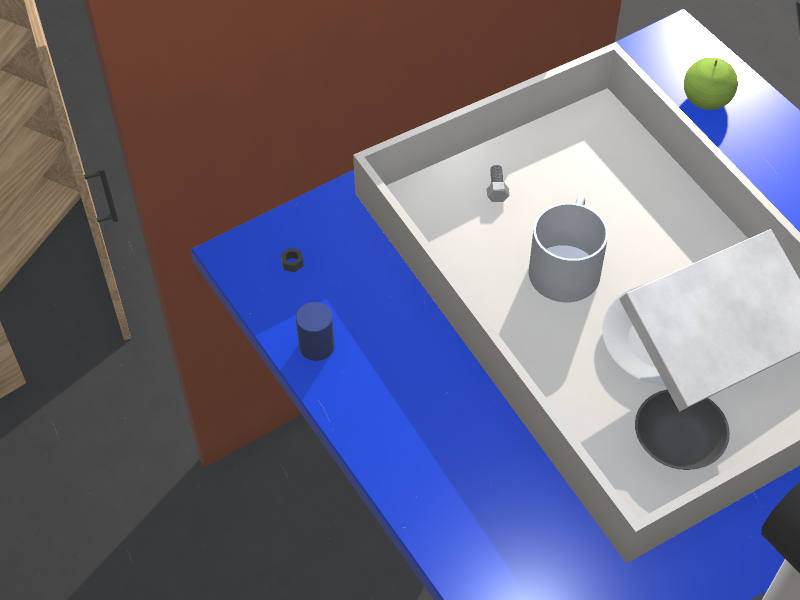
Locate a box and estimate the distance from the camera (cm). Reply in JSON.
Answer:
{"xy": [719, 318], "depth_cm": 155.1}

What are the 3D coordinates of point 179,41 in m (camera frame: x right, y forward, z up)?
(-0.267, 1.646, 0.313)

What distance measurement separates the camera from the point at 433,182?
1768 mm

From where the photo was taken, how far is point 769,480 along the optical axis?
4.935 feet

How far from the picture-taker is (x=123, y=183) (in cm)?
277.7

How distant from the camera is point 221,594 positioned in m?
2.247

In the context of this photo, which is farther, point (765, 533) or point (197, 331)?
point (197, 331)

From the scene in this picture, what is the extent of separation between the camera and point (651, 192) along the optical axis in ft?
5.760

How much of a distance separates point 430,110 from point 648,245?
47.2 cm

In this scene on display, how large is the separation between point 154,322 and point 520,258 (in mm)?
1076

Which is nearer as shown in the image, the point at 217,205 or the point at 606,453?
the point at 606,453

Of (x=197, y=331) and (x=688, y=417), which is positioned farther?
(x=197, y=331)

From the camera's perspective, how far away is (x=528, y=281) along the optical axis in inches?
65.84

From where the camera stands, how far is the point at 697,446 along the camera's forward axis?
5.018 feet

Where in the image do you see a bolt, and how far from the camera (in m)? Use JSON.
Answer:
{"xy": [497, 185], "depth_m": 1.731}

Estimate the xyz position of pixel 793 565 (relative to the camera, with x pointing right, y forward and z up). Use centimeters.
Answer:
(29.3, 101.3, -19.8)

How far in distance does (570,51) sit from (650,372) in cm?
72.6

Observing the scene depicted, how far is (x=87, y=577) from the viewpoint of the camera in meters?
2.267

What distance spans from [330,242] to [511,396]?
324 mm
